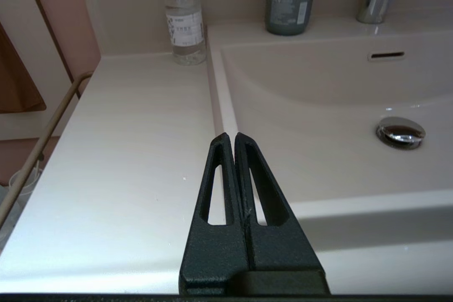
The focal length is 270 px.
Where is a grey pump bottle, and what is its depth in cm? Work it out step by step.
Pixel: (286, 11)
Endpoints: (265, 17), (309, 17)
Size in the image = 309 − 265 = 44 px
Real size ≈ 7.3 cm
Depth = focal length × real size / size in the image = 270 × 7.3 / 44 = 44.8 cm
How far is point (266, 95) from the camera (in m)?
0.485
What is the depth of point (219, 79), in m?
0.362
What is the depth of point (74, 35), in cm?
55.2
